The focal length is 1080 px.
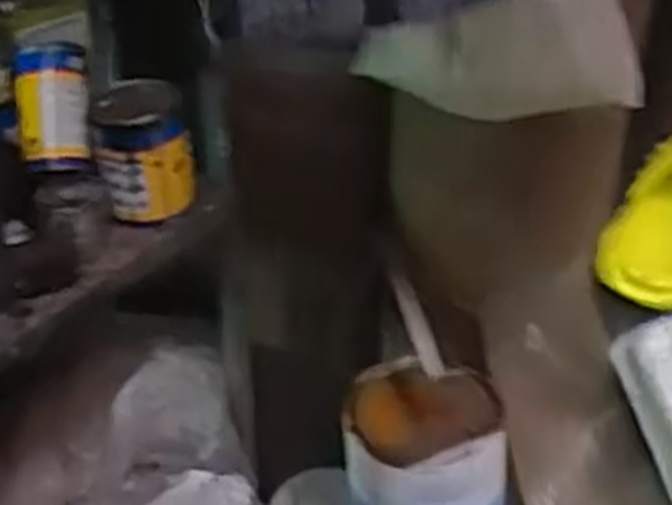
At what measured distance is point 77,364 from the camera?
1.550 metres

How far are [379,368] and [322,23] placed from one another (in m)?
0.963

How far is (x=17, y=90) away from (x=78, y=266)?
0.197 metres

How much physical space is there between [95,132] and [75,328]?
1.833ft

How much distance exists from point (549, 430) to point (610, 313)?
15.9 cm

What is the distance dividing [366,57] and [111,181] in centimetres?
35.2

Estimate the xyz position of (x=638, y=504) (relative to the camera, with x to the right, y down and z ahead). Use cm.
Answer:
(30.8, 25.8, 116.7)

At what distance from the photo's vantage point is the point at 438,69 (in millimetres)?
892

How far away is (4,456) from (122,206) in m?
0.517

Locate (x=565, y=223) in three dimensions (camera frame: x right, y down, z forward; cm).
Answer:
(22.5, -2.9, 111.4)

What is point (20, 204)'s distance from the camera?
1.136 metres

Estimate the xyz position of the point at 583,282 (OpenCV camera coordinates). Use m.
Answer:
(0.250, 0.030, 1.147)

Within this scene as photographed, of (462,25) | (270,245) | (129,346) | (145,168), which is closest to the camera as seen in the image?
(462,25)

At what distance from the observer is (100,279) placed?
3.694ft

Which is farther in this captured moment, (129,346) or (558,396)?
(129,346)

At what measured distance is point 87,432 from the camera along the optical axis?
4.854 ft

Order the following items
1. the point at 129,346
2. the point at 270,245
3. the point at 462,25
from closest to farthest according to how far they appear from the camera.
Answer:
1. the point at 462,25
2. the point at 270,245
3. the point at 129,346

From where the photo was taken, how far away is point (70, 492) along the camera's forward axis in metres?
1.391

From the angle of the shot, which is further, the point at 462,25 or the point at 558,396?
the point at 558,396

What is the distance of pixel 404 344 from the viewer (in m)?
1.289

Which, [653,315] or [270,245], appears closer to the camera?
[653,315]

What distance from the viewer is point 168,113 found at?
1.110 meters

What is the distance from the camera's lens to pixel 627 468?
46.58 inches
